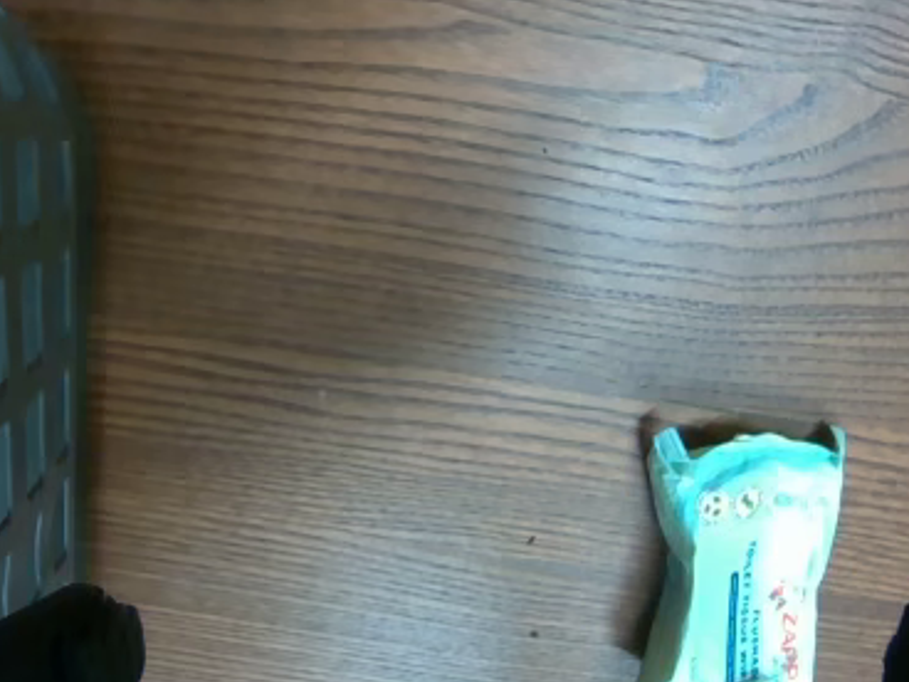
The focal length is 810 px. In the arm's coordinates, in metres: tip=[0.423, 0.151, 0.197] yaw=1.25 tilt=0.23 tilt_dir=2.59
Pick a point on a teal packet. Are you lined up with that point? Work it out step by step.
Teal packet: pixel (744, 492)
Going straight down, the gripper lands at: (472, 316)
Error right in the picture ≈ 0.096 m
Error up in the picture ≈ -0.059 m
Picture right, in the arm's axes = (cos(yaw), sin(yaw)) = (cos(1.25), sin(1.25)) = (0.315, 0.949)
Picture up, in the arm's axes = (-sin(yaw), cos(yaw)) = (-0.949, 0.315)
Move = error right · picture right + error up · picture up = 0.096 · (0.315, 0.949) + (-0.059) · (-0.949, 0.315) = (0.086, 0.073) m
Goal = tip + move = (0.423, 0.151) + (0.086, 0.073) = (0.509, 0.224) m
Length of the move = √(0.086² + 0.073²) = 0.113 m
Lined up (within 0.02 m)? 0.113 ≥ 0.02, so no
